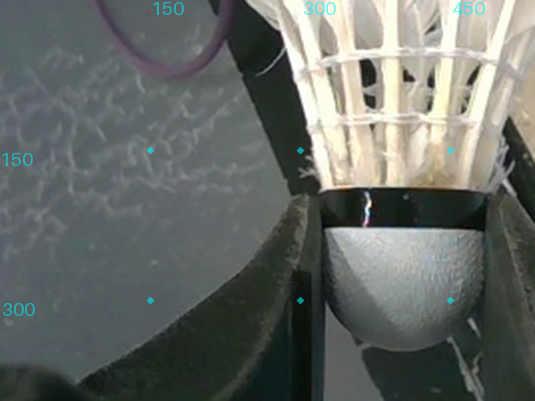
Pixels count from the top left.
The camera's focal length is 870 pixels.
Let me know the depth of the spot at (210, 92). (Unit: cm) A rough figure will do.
50 cm
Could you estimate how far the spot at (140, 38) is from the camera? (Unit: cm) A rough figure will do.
53 cm
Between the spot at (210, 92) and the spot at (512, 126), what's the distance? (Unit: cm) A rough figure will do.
18 cm
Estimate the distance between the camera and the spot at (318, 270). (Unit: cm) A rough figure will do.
12 cm
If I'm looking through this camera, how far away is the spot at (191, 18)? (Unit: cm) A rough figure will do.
51 cm
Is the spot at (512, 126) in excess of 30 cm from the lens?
Yes
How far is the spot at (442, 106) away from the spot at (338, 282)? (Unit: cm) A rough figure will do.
3 cm
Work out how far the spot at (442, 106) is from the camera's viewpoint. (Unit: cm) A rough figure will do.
12 cm
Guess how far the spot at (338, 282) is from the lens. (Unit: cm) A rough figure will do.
13 cm
